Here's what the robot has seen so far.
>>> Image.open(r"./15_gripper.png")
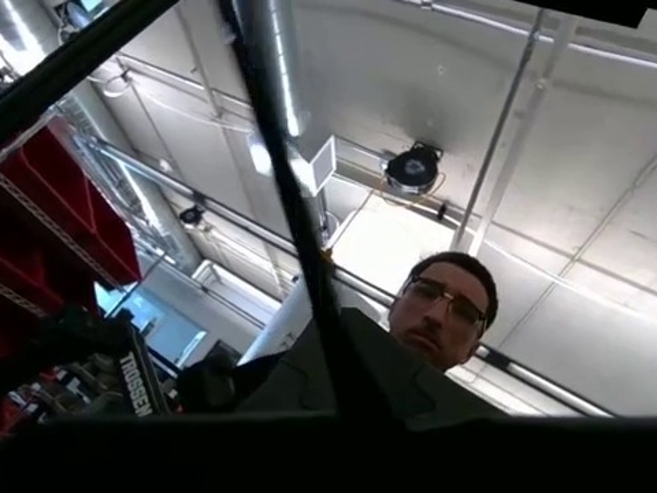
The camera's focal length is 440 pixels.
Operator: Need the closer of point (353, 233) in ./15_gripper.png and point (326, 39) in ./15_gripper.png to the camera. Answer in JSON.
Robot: {"estimate": "point (326, 39) in ./15_gripper.png"}
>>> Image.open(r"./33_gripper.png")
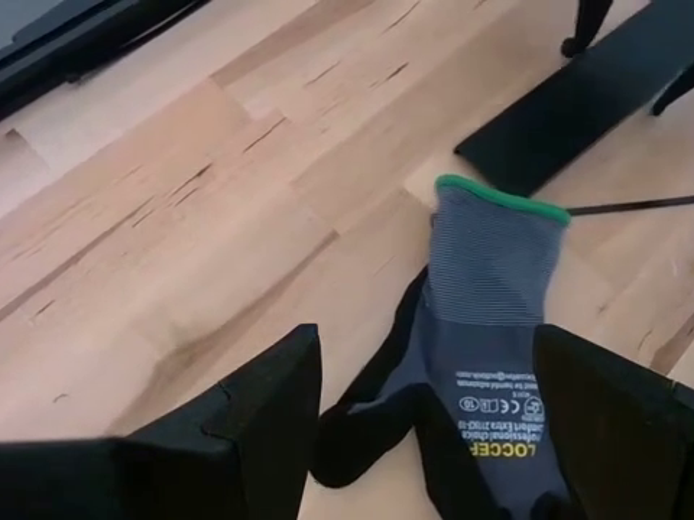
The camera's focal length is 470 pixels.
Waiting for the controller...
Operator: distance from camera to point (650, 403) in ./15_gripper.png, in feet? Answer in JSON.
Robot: {"estimate_ft": 13.6}
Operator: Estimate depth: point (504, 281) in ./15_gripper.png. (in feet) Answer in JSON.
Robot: {"estimate_ft": 12.8}
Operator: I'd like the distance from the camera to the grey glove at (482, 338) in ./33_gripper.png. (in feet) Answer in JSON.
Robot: {"estimate_ft": 0.7}
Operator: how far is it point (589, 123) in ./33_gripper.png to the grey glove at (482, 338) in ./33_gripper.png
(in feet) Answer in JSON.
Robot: {"estimate_ft": 0.5}
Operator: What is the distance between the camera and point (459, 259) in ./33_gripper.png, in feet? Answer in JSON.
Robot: {"estimate_ft": 0.7}
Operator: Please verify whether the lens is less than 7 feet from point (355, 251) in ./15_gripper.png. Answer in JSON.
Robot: {"estimate": false}
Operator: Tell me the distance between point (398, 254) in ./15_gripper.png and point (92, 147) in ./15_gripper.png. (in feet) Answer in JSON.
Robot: {"estimate_ft": 11.0}
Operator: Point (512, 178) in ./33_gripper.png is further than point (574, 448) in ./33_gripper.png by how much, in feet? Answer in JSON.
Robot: {"estimate_ft": 0.6}
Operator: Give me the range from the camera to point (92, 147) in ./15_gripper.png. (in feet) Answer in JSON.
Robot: {"estimate_ft": 14.8}
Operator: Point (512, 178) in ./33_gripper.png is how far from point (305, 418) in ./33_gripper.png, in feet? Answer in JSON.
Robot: {"estimate_ft": 0.7}
